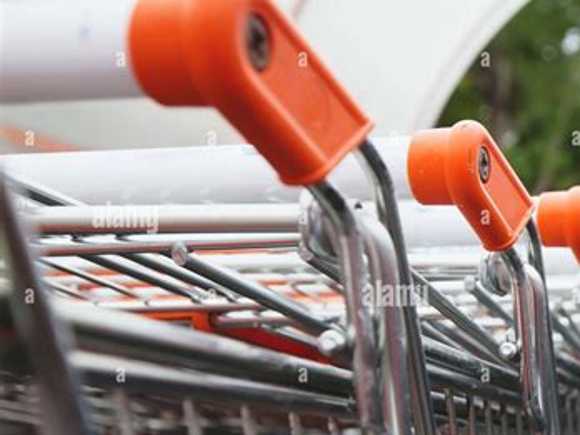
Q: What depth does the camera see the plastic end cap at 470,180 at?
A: 1.25 meters.
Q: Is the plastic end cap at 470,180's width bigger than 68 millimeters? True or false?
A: False.
